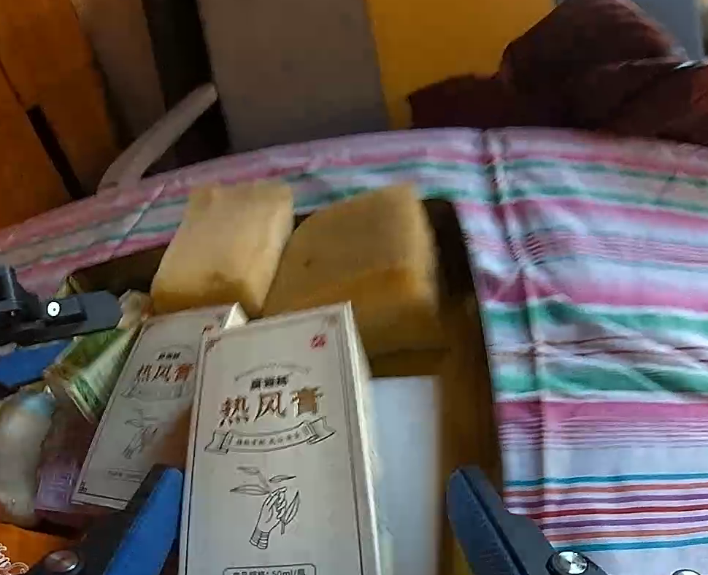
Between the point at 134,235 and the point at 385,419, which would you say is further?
the point at 134,235

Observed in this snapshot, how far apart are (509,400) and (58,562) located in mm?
184

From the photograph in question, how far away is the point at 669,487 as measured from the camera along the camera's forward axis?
14.1 cm

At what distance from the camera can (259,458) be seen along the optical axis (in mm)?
112

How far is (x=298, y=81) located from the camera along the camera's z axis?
0.886 m

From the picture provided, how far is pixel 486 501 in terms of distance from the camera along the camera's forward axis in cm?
9.0

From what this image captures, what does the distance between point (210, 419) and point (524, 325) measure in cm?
16.6

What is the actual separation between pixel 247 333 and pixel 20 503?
0.496 feet

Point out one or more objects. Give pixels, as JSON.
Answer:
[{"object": "large cream box", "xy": [287, 473]}]

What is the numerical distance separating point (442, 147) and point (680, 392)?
29.4 centimetres

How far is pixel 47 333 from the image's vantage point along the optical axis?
0.501 feet

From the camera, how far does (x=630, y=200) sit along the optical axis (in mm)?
297

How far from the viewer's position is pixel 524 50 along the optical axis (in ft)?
1.418

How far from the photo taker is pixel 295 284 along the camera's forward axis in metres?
0.195

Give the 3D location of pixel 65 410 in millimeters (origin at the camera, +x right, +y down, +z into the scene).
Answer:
(-151, 61, 194)

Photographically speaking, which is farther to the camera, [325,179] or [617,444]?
[325,179]

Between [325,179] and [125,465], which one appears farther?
[325,179]

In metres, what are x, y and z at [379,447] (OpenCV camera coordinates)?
(0.010, 0.057, 0.154)
